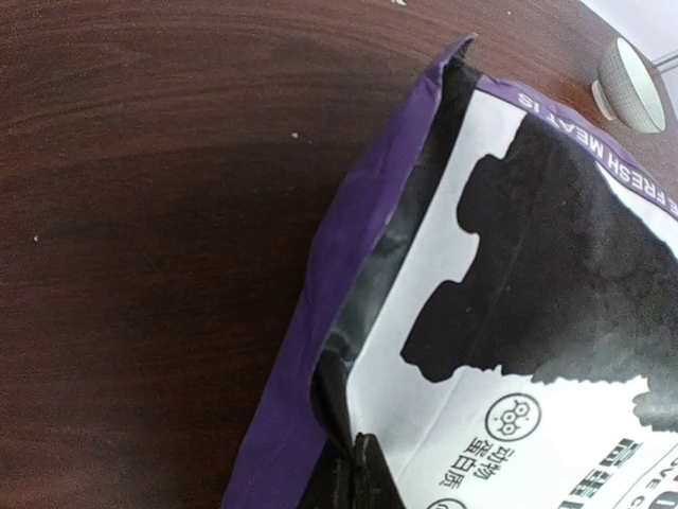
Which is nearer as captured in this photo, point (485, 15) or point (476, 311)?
point (476, 311)

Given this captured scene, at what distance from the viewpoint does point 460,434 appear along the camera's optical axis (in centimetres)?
8.9

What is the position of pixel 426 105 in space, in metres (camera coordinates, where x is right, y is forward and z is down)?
(0.022, 0.090, -0.044)

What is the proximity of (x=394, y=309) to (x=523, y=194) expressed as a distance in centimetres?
4.7

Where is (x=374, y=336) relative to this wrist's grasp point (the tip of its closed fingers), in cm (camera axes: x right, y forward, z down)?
(0.6, -0.3, -3.5)

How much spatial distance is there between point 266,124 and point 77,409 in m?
0.155

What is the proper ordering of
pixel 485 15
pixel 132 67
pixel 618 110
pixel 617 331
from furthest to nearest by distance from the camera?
pixel 618 110, pixel 485 15, pixel 132 67, pixel 617 331

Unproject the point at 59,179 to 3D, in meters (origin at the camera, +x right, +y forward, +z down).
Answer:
(-0.126, 0.118, -0.038)

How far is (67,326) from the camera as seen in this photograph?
0.380ft

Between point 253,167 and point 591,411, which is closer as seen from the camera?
point 591,411

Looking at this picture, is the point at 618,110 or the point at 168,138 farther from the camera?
the point at 618,110

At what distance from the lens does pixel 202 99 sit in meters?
0.147

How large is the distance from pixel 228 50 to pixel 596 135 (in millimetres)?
169

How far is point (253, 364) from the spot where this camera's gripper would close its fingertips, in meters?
0.068

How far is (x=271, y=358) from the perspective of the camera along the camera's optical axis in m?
0.149

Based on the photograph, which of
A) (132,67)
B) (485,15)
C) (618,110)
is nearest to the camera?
(132,67)

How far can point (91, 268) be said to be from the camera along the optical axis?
123mm

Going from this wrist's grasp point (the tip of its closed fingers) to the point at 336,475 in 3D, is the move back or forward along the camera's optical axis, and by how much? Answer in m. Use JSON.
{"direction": "back", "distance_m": 0.023}

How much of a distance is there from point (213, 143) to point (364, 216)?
0.095 metres

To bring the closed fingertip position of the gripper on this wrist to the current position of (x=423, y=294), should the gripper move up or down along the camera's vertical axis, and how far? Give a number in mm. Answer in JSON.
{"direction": "up", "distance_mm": 46}

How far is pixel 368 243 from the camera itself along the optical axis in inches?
3.51

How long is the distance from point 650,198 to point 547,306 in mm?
58

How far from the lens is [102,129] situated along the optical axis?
0.127 m

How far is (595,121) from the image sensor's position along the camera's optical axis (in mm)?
290

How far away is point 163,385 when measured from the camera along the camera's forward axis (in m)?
0.130

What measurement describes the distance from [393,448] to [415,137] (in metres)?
0.085

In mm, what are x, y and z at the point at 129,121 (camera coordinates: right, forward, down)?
(-99, 133, -65)
